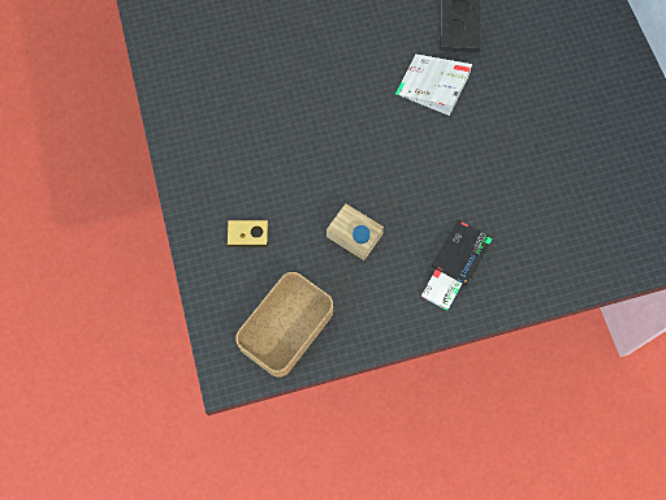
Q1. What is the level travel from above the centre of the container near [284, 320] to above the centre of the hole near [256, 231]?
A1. 15.3 cm

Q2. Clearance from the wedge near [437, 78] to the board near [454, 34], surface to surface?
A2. 2.4 cm

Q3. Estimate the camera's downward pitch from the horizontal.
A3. 70 degrees

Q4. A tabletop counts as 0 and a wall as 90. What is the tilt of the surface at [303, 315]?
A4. 0 degrees

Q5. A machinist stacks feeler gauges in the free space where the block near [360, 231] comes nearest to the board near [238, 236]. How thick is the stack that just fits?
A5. 9.1 cm

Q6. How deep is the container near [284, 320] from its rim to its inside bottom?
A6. 3.1 cm

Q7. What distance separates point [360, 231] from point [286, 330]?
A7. 18.2 cm

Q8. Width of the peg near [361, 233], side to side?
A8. 2.6 cm

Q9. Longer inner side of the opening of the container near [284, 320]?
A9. 13.2 cm

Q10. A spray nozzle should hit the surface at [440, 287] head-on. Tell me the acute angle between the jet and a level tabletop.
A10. 90 degrees

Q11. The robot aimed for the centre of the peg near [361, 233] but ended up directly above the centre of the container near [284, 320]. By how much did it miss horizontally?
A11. 17.2 cm

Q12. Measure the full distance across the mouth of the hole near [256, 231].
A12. 2.0 cm

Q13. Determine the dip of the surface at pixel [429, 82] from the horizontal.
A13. 18 degrees

